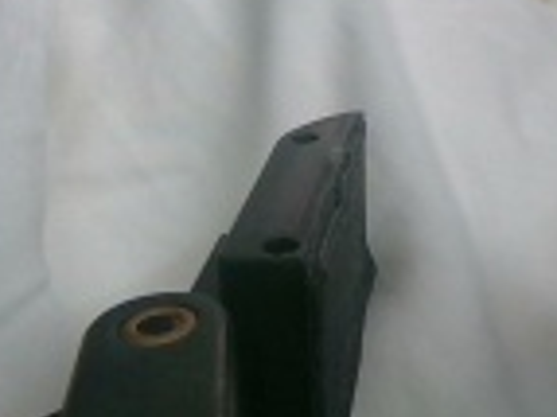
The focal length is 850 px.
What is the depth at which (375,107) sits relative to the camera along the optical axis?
0.137 m

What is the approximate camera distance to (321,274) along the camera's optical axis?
7.8 cm

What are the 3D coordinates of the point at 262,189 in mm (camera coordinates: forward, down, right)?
(89, -2, -1)

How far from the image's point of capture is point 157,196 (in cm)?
13.5

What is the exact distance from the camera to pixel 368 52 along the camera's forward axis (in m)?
0.144

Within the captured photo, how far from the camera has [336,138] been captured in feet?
0.325

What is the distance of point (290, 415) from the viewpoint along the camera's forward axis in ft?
0.262

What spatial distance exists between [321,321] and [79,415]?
2.3cm

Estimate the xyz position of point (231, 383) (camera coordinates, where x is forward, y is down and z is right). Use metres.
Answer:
(0.067, 0.013, -0.003)

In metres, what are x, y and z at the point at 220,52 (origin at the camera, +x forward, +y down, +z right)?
(0.148, -0.027, -0.009)

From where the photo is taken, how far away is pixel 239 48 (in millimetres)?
148

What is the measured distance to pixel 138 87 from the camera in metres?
0.144

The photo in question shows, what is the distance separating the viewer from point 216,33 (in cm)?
15.0
